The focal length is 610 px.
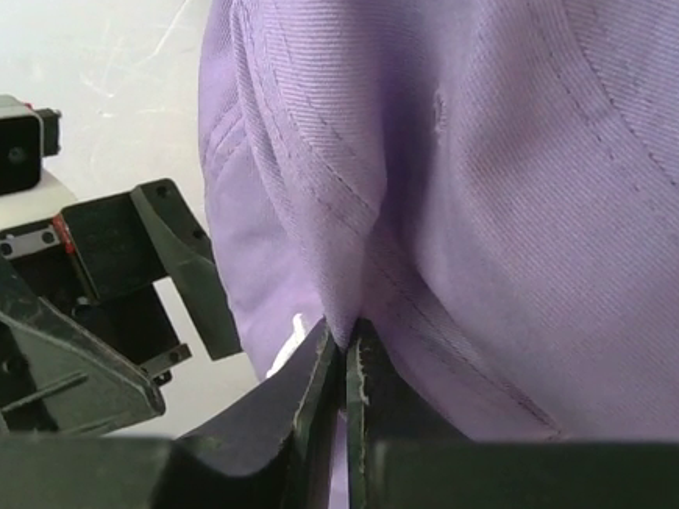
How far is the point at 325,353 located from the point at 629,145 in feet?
0.216

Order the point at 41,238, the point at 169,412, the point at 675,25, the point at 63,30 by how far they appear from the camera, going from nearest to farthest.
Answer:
the point at 675,25 < the point at 41,238 < the point at 63,30 < the point at 169,412

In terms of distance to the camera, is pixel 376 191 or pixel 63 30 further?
pixel 63 30

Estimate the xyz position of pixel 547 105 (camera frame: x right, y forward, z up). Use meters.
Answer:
(0.036, 0.103, 0.026)

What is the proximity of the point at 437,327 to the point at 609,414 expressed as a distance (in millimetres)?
40

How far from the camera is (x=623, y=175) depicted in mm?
104

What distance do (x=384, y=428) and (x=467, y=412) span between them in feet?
0.212

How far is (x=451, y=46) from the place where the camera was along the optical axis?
0.339ft

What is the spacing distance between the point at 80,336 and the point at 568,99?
0.672 feet

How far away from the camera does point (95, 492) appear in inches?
1.26

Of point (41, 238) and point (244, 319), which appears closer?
point (244, 319)

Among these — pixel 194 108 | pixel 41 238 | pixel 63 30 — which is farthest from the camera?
pixel 194 108

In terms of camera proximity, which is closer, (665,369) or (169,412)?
(665,369)

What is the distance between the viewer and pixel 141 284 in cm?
31.7

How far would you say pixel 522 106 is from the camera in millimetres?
103

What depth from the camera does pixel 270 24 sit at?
4.36 inches

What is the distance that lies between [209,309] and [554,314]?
22.3 centimetres

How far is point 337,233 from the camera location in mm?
116

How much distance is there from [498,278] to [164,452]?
92 mm

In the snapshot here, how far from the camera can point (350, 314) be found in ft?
0.404

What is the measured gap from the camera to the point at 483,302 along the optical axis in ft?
0.400

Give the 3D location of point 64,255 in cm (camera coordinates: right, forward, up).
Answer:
(-13.4, 30.5, 0.0)

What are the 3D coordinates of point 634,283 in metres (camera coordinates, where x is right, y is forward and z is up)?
(0.054, 0.108, -0.005)
